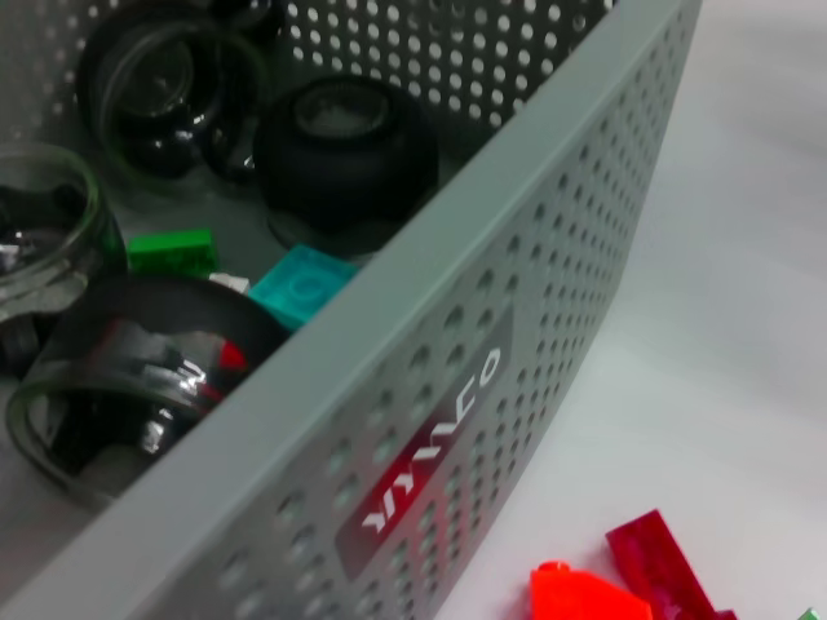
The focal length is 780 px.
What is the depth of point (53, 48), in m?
0.32
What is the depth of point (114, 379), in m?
0.19
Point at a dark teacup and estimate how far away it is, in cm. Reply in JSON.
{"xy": [343, 154], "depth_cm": 29.1}
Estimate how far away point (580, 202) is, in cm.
16.8
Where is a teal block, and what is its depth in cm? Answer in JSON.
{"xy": [300, 288], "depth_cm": 29.4}
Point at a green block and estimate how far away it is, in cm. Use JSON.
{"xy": [172, 249], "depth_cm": 30.6}
